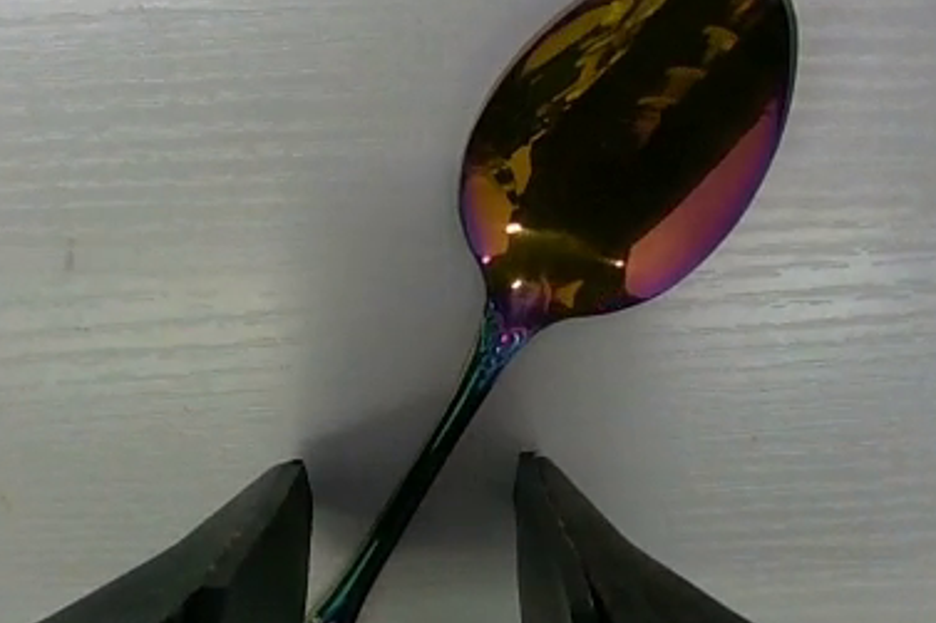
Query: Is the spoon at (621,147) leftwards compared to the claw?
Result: no
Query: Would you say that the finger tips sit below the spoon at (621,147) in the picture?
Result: yes
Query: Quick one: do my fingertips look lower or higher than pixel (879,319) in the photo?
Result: lower
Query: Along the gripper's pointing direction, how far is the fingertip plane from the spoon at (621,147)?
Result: 16 millimeters
